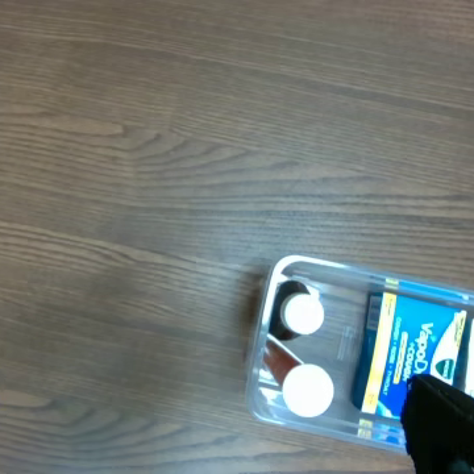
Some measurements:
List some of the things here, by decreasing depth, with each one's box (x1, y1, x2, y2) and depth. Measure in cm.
1. bottle with white cap: [270, 280, 324, 340]; 31.5 cm
2. bottle with white cap: [263, 334, 334, 417]; 28.6 cm

